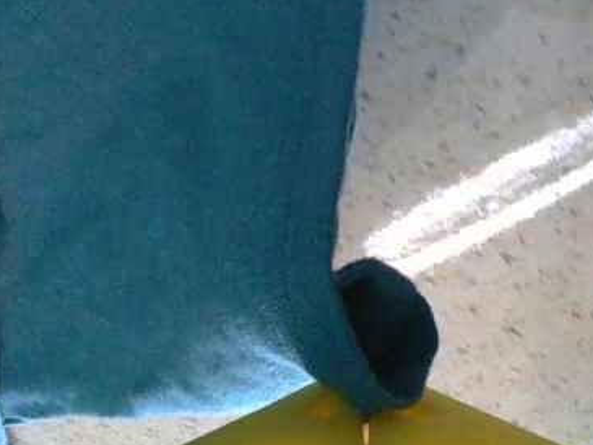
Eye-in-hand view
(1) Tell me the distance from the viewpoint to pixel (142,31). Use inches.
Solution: 7.5in
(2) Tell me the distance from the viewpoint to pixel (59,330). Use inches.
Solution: 11.9in
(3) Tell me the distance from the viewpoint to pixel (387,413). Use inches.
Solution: 3.2in
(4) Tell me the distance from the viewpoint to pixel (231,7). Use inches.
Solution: 6.8in
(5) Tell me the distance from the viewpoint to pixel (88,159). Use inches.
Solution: 9.2in
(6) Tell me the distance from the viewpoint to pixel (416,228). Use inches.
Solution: 7.7in
